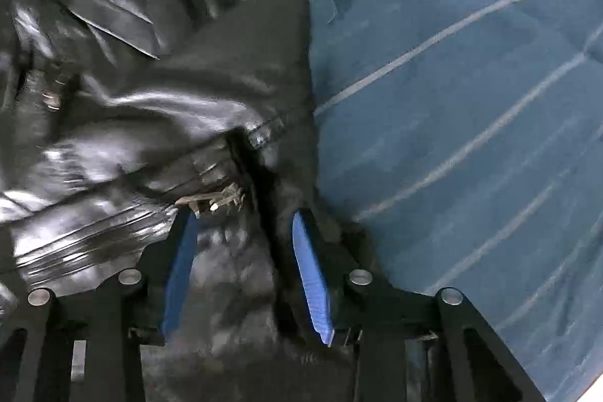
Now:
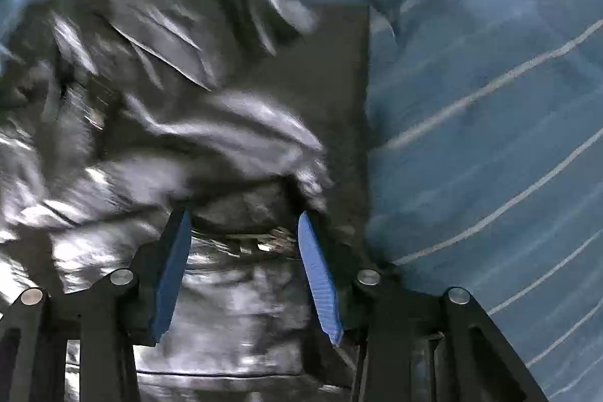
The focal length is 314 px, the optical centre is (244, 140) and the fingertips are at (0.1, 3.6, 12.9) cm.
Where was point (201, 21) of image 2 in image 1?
out of view
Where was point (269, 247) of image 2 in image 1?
[221, 205]
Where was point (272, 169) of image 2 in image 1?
[219, 126]
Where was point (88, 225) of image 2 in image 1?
[47, 211]
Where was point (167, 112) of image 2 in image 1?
[121, 86]
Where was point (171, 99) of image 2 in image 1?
[125, 74]
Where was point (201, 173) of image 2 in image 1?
[153, 141]
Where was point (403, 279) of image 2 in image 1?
[367, 235]
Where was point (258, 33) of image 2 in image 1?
[206, 3]
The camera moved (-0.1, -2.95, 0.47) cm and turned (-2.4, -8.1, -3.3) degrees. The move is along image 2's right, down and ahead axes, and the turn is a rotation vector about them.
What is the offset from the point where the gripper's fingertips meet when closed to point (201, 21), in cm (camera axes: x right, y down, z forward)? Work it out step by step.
In image 1: out of view, so can't triangulate
Estimated depth ≈ 17.5 cm
Right of the camera ≈ -2.5 cm
Down from the camera ≈ -7.1 cm
From the fingertips = (right, down, depth) - fingertips = (-2.5, -7.1, 17.5) - (0.1, 3.6, 12.9) = (-2.6, -10.7, 4.6) cm
Is that point where the fingertips would close? no
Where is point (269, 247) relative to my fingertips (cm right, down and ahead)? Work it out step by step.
In image 1: (221, 205)
Lens distortion: too large to triangulate
Estimated depth ≈ 15.1 cm
Right of the camera ≈ 1.3 cm
Down from the camera ≈ 5.4 cm
From the fingertips = (right, down, depth) - fingertips = (1.3, 5.4, 15.1) - (0.1, 3.6, 12.9) = (1.2, 1.8, 2.2) cm
Is that point where the fingertips would close? no
